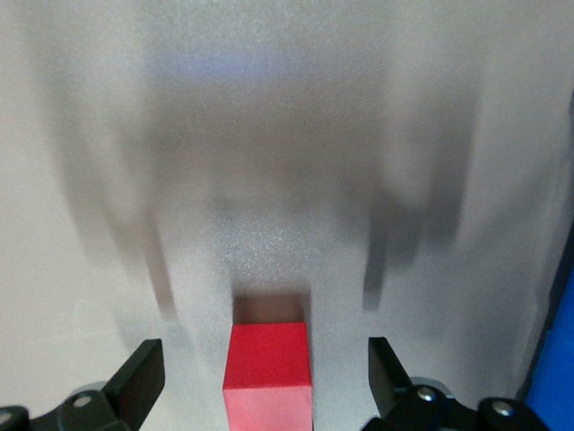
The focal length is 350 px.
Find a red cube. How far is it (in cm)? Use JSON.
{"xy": [267, 388], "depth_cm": 13.0}
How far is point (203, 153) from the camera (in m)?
0.129
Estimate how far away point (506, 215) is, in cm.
14.5
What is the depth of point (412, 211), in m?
0.143
